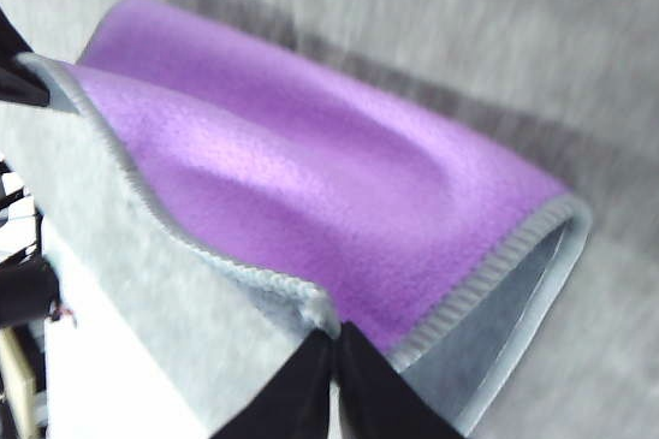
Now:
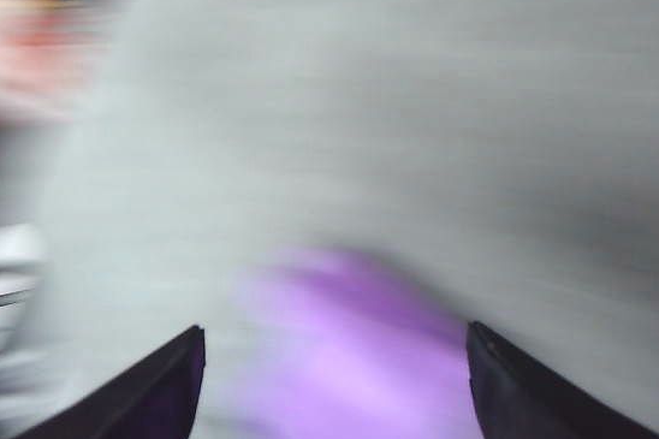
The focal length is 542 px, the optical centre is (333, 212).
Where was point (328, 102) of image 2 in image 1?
out of view
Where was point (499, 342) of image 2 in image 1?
on the gripper
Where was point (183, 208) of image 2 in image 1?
[92, 16]
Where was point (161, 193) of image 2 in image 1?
[75, 8]
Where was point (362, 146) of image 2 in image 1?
out of view
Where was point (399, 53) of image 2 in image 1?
out of view
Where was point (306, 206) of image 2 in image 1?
out of view
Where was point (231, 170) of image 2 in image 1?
out of view
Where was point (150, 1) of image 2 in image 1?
out of view
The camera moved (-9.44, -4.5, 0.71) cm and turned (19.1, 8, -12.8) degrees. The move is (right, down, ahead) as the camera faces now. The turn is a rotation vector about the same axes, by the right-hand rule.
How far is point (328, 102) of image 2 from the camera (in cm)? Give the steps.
Match in image 1: out of view, so can't triangulate
Depth ≈ 30.3 cm
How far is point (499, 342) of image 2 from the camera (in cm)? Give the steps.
Match in image 1: it moves with the camera, so can't triangulate
Depth ≈ 11.4 cm
